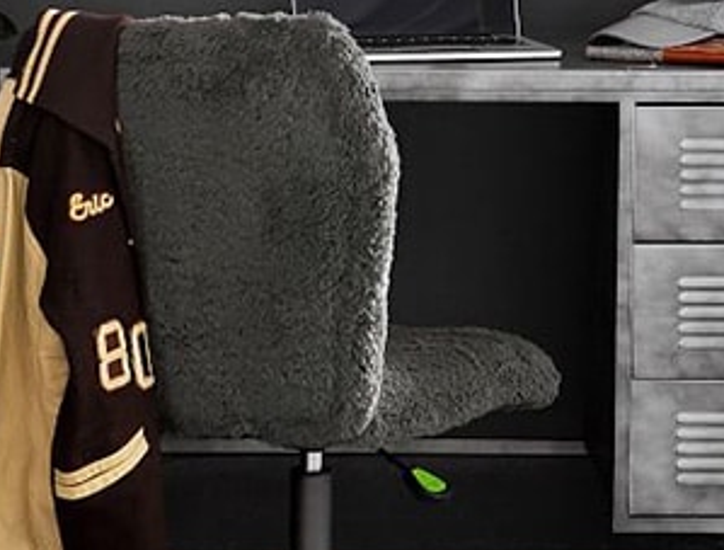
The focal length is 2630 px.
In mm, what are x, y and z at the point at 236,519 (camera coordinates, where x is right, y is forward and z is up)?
(-190, 3983, -369)

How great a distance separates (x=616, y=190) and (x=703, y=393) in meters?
0.29

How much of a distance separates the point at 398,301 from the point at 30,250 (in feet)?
3.58

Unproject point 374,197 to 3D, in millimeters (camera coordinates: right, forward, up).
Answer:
(13, 2865, 84)

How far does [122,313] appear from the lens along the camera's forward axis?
2.92 metres

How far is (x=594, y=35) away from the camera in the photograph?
12.2 feet

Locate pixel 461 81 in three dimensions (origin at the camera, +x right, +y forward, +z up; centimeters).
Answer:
(13, 340, 25)

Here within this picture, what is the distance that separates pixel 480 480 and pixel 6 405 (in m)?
1.12

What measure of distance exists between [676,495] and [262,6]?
3.23ft

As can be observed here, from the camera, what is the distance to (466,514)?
398 cm

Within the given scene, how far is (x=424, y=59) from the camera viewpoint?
137 inches

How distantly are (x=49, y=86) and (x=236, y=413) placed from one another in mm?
423

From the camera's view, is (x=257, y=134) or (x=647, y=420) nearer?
(x=257, y=134)

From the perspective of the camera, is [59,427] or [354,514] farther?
[354,514]

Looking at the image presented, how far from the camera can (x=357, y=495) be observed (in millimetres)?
3991

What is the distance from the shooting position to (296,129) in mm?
2849

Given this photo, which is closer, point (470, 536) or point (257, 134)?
point (257, 134)

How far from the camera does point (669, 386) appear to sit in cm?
348

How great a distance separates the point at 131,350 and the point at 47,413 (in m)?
0.15

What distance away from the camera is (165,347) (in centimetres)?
297

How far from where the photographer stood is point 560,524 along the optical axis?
3.98 meters
